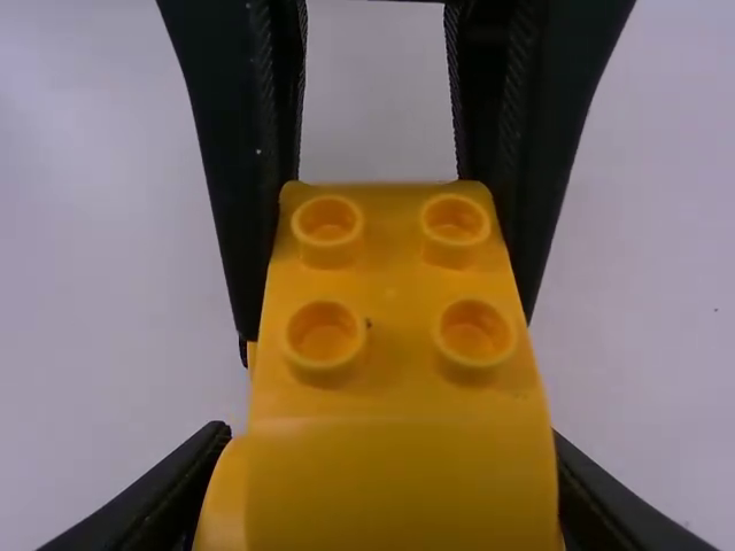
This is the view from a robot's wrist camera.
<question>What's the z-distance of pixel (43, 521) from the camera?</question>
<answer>Looks like 92 millimetres.</answer>
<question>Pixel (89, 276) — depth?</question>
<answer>I'd say 127 millimetres.</answer>
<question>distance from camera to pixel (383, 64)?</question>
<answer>It's about 200 millimetres away.</answer>
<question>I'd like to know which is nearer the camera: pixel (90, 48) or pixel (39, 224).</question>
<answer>Pixel (39, 224) is the nearer one.</answer>
